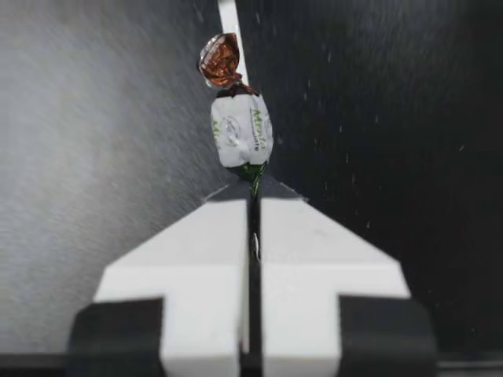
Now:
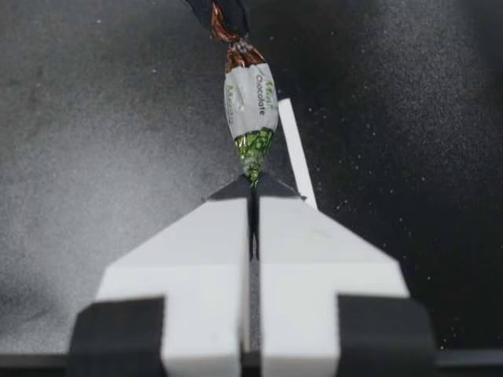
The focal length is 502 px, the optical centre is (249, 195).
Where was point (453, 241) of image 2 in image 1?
[400, 193]
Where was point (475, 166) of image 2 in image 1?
[435, 112]
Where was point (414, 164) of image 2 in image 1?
[371, 103]
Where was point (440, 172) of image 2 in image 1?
[397, 116]
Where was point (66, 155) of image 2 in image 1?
out of view
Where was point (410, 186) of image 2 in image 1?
[363, 128]
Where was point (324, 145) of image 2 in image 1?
[273, 70]
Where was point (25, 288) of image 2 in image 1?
out of view
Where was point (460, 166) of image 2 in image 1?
[419, 111]
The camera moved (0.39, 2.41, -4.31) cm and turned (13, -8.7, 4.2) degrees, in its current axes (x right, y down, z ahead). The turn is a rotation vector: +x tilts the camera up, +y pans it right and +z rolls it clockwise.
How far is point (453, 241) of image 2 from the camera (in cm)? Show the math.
Same point in image 1: (400, 193)
Lens distortion: small
Without the rotation = (400, 193) rotated by (-13, 8.7, -4.2) degrees = (497, 297)
Shift in y = 297 − 241 = 56 px
Pixels from centre = 297 − 195 = 102 px
Depth = (focal length × move down − pixels from centre × move ahead) / shift = (502 × 2.41 − 102 × (-4.31)) / 56 = (1209.82 − (-439.62)) / 56 = 1649.44 / 56 = 29.5 cm
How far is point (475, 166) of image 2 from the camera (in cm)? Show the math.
Same point in image 1: (435, 112)
Lens distortion: small
Without the rotation = (435, 112) rotated by (-13, 8.7, -4.2) degrees = (521, 208)
Shift in x = 521 − 475 = 46 px
Pixels from centre = 521 − 249 = 272 px
Depth = (focal length × move right − pixels from centre × move ahead) / shift = (502 × 0.39 − 272 × (-4.31)) / 46 = (195.78 − (-1172.32)) / 46 = 1368.1 / 46 = 29.7 cm
